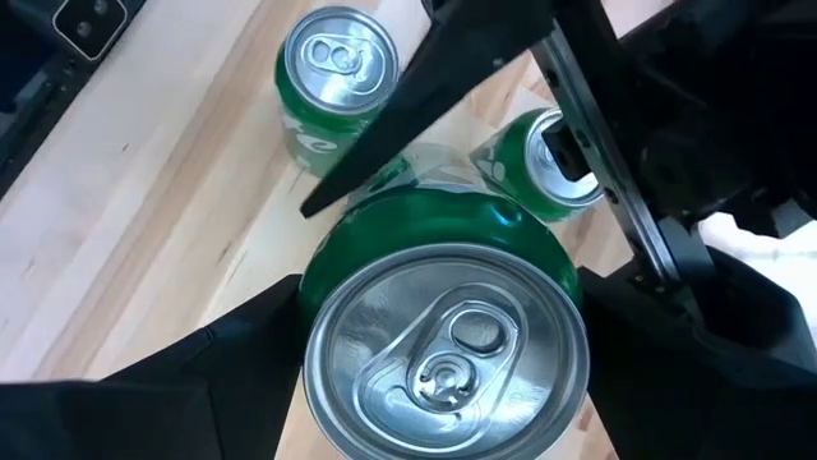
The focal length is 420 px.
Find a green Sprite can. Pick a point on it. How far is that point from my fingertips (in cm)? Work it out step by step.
Where the fingertips would meet: at (446, 301), depth: about 10.9 cm
Green Sprite can: at (515, 160), depth: about 22.1 cm
Forward = object depth - fingertip depth = 22.1 - 10.9 = 11.2 cm
Right of the fingertips: about 4.7 cm
Down from the fingertips: about -5.5 cm
Distance = sqrt(forward^2 + right^2 + down^2) = sqrt(11.2^2 + 4.7^2 + (-5.5)^2) = 13.3 cm
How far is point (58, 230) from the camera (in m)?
0.267
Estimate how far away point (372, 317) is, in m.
0.085
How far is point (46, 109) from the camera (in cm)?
26.6
